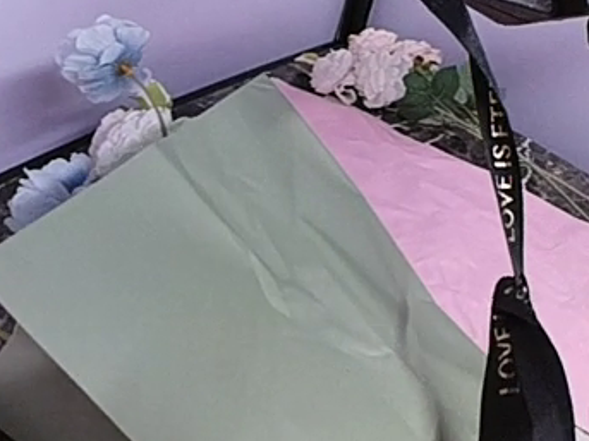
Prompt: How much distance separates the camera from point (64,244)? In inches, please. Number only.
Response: 7.4

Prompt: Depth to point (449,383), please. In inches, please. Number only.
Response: 12.6

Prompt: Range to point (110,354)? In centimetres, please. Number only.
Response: 18.1

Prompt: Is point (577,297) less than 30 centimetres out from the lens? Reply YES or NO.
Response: NO

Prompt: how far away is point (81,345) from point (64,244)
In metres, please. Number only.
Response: 0.037

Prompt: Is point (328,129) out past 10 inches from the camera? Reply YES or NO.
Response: YES

